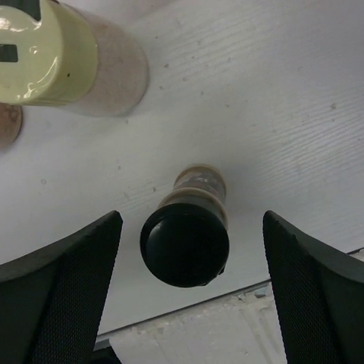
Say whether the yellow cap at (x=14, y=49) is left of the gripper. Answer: yes
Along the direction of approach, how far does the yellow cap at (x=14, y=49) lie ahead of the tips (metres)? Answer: about 0.032 metres
